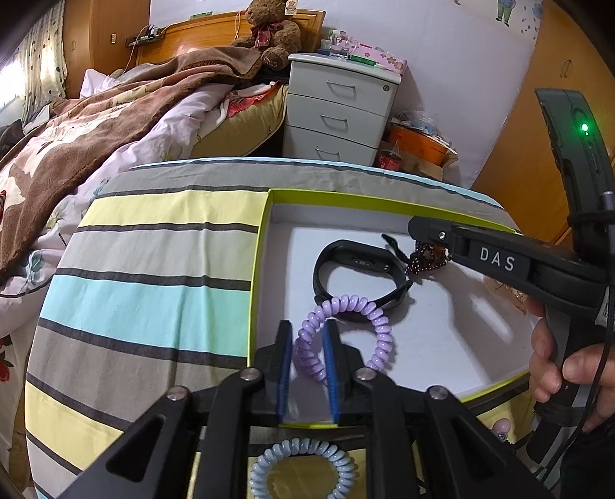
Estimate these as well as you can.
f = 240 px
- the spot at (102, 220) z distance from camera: 17.1 centimeters.
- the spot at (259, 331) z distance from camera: 12.9 centimeters.
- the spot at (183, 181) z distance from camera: 21.4 centimeters.
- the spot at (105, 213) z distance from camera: 17.7 centimeters.
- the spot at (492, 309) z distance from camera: 16.6 centimeters.
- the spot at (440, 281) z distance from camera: 17.6 centimeters.
